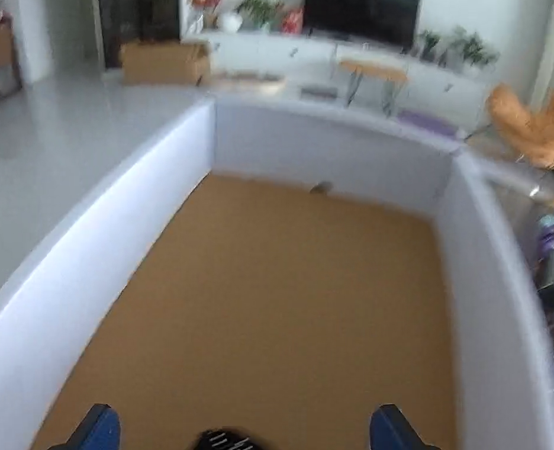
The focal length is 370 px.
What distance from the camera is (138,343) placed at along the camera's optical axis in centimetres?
23.7

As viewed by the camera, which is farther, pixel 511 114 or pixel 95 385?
pixel 511 114

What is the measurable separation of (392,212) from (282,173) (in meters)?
0.13

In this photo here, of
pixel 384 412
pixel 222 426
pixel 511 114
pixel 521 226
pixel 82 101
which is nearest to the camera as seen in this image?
pixel 384 412

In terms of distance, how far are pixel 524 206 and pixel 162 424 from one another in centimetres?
63.4

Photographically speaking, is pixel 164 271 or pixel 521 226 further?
pixel 521 226

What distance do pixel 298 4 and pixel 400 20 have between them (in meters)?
0.79

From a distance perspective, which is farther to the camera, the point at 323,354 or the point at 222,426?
the point at 323,354

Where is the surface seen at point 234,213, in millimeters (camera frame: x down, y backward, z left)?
(-12, -369, 43)

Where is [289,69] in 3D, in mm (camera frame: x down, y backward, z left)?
(-1255, -2743, -119)

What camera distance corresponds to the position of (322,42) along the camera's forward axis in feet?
8.46

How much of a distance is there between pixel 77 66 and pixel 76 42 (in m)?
0.30

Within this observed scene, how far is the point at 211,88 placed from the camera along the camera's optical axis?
8.401 feet

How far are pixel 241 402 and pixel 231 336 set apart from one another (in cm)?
5.4

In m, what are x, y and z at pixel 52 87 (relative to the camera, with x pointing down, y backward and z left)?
(-1.481, -2.904, 2.074)

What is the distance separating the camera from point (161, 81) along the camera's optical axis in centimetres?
260.7

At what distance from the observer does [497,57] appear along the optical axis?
2365 millimetres

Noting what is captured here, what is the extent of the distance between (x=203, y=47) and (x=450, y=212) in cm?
273.2

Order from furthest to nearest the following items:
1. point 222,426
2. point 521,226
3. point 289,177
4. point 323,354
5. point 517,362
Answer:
point 521,226
point 289,177
point 323,354
point 222,426
point 517,362

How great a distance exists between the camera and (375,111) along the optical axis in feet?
8.46

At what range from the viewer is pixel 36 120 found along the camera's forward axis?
225.4 cm

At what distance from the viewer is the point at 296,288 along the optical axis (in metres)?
0.30

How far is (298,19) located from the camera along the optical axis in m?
2.61
